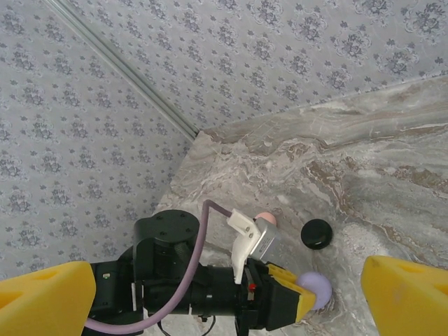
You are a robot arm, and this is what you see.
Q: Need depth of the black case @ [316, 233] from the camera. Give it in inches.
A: 16.4 in
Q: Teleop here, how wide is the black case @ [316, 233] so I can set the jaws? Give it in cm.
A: 4.8 cm
